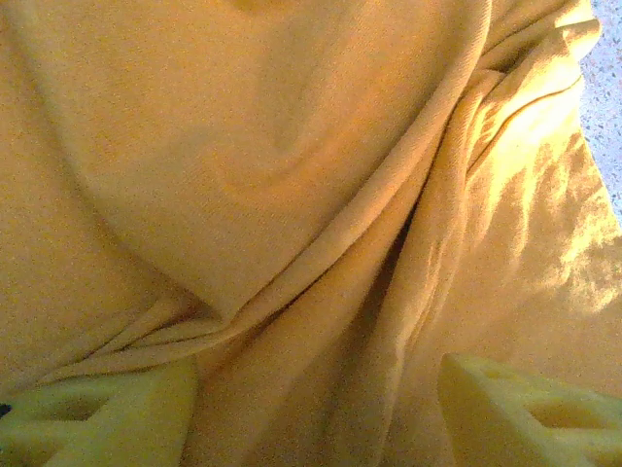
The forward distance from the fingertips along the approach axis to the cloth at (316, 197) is 2.8 cm.
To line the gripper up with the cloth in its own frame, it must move 3.5 cm up.
